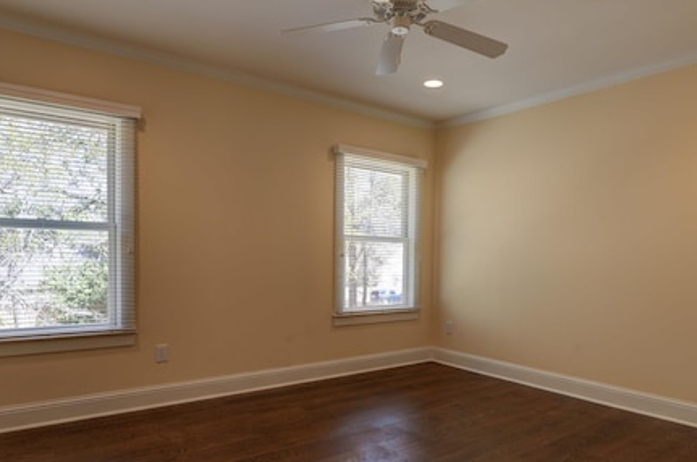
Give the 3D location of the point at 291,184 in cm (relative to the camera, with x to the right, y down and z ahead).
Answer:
(-50, -40, 452)

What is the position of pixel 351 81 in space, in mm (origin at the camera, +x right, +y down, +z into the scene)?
(44, -1270, 4333)

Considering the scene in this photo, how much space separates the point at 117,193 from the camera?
3720 mm

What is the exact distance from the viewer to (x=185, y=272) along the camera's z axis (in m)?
3.94

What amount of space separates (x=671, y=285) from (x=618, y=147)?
118 centimetres

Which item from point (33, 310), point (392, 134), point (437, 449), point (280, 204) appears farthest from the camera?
point (392, 134)

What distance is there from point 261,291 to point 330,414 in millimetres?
1290

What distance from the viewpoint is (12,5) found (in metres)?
3.28

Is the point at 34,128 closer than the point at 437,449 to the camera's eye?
No

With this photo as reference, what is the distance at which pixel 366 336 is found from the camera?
4.94 metres

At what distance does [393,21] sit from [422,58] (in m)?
1.13

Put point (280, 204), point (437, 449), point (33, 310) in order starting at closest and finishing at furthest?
point (437, 449), point (33, 310), point (280, 204)

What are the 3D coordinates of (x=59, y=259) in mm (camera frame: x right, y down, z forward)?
(-1979, 210, 3495)

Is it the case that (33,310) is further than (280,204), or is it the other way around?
(280,204)

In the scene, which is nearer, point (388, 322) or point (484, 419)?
point (484, 419)

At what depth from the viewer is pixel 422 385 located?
4358mm

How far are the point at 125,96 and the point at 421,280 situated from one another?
331 cm

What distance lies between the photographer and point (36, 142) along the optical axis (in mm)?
3466

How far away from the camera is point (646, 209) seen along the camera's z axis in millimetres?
3683

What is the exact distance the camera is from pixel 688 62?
11.5 feet

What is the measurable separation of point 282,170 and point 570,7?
2565 mm

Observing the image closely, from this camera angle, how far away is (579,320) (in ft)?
13.3

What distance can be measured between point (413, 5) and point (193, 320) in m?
2.80
